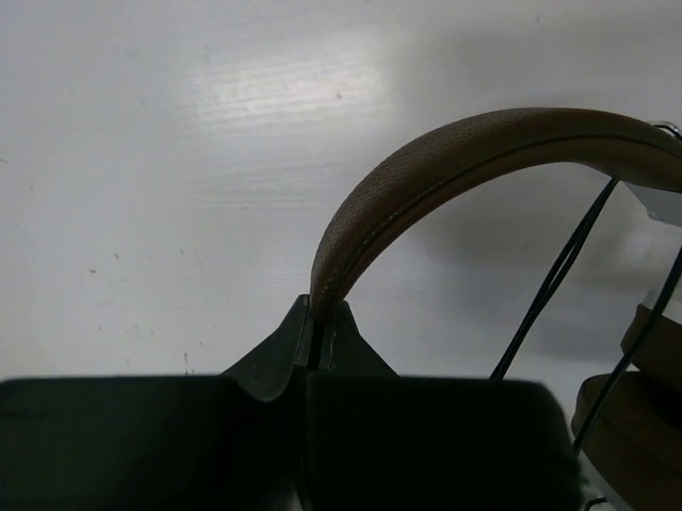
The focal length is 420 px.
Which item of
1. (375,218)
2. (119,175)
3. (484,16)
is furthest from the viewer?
(119,175)

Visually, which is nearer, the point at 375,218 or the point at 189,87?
the point at 375,218

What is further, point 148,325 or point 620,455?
point 148,325

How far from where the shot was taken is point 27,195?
0.938ft

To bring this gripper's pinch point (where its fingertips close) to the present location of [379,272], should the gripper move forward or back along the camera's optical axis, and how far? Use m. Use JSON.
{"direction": "forward", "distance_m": 0.120}

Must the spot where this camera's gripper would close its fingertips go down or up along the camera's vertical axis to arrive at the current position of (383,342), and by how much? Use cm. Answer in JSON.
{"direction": "down", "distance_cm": 4.1}

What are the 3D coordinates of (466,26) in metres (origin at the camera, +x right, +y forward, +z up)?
(0.064, 0.211, 0.119)

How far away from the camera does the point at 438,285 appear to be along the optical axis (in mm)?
267

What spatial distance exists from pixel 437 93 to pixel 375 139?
0.041 m

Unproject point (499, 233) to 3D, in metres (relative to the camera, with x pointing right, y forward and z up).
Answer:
(0.094, 0.249, 0.015)

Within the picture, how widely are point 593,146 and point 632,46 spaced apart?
135 millimetres

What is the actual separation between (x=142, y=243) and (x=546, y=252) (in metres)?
0.263

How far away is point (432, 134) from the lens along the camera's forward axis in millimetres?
128

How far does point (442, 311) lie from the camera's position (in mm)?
274

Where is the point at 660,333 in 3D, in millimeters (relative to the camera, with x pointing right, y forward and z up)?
(127, 165, -30)

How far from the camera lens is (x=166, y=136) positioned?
256 mm

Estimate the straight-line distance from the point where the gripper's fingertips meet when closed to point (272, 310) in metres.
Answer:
0.151

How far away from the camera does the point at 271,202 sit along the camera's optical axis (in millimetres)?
262

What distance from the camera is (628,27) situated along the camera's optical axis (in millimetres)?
201

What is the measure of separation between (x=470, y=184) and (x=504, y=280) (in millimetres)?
164

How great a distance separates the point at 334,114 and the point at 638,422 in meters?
0.201

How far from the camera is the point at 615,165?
12.3 centimetres

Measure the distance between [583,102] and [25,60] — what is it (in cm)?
32.1

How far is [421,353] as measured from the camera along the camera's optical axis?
0.948 feet

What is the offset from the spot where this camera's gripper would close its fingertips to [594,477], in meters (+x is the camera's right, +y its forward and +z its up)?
(0.105, 0.013, -0.069)

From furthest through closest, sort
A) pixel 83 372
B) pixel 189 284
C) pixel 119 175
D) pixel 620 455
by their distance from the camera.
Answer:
pixel 83 372
pixel 189 284
pixel 119 175
pixel 620 455

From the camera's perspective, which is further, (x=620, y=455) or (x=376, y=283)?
(x=376, y=283)
